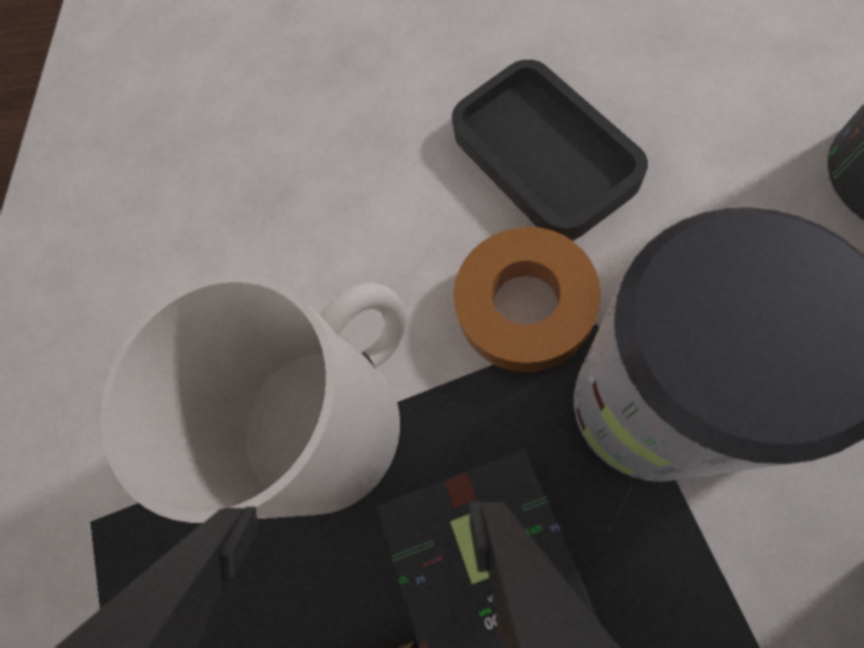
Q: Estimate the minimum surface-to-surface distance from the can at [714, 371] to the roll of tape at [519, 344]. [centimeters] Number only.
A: 0.6
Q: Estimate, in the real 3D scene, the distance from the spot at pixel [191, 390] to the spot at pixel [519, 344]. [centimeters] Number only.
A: 14.2
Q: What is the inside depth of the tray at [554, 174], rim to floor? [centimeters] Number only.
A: 0.9
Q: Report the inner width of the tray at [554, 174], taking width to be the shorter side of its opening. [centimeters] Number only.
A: 5.0
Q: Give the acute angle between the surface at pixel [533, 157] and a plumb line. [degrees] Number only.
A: 90
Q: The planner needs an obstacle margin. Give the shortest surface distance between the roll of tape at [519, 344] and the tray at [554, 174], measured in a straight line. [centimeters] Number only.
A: 0.5
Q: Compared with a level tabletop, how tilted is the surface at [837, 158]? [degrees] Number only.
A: 90
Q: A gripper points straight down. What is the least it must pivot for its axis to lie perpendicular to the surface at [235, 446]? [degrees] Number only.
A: 90
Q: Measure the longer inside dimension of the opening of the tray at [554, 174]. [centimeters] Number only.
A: 8.9
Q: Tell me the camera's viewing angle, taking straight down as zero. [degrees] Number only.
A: 20
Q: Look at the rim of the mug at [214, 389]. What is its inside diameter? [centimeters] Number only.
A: 7.5
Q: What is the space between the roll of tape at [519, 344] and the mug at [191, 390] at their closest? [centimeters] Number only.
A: 2.6
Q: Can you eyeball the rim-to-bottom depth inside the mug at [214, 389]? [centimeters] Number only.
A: 9.3
